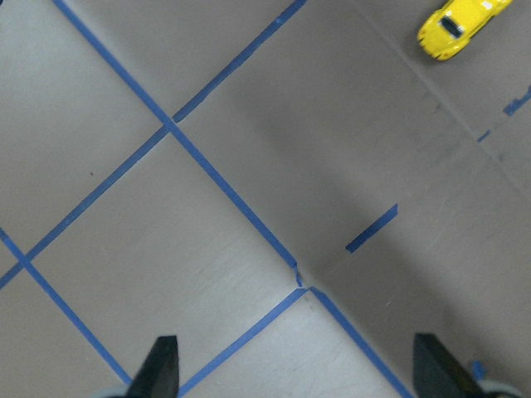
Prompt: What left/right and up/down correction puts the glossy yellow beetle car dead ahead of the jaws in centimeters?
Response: 17.8 right; 21.2 up

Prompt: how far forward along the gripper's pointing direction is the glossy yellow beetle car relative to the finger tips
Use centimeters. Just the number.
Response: 25.5

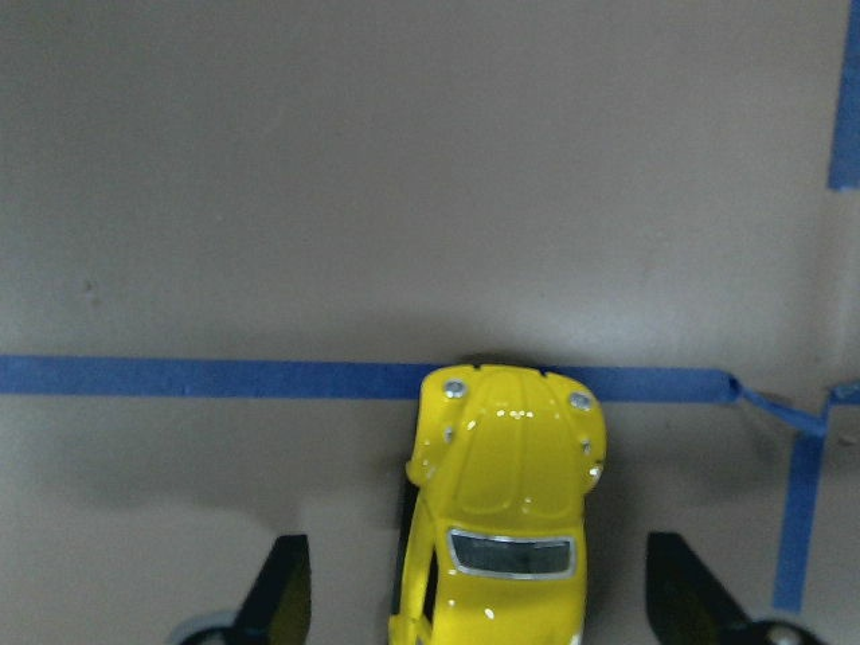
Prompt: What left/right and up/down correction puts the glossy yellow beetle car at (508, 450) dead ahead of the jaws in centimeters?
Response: 0.5 right; 3.0 up

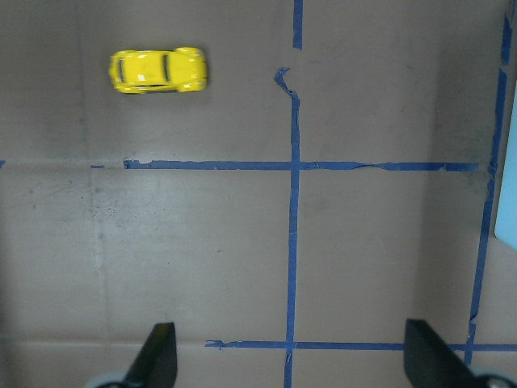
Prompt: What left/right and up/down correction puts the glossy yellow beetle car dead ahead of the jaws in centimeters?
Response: 15.0 left; 17.0 up

